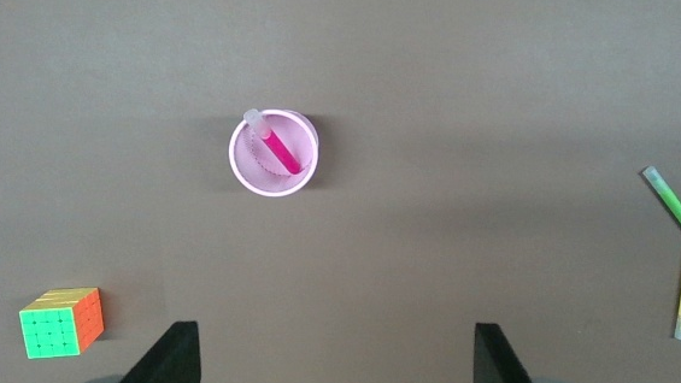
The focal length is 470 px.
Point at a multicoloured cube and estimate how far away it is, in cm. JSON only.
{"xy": [62, 323], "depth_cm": 53.4}
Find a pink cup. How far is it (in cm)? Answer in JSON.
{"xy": [257, 166], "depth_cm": 55.5}
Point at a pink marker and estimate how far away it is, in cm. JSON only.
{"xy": [254, 118], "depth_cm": 45.7}
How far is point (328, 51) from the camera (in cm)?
55.7
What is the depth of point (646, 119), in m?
0.594
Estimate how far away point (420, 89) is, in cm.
57.1
